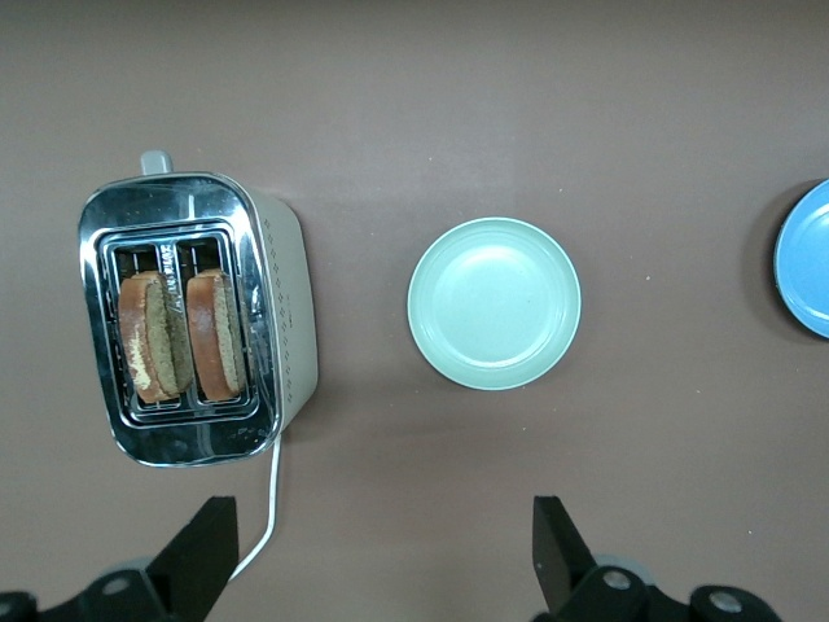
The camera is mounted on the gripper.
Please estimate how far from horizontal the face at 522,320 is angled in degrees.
~2°
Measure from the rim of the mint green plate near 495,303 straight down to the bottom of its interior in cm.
~1.4 cm
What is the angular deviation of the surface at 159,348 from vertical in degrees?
~3°
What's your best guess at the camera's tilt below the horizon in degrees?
~84°
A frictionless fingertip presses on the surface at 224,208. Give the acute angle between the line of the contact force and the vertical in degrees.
~9°
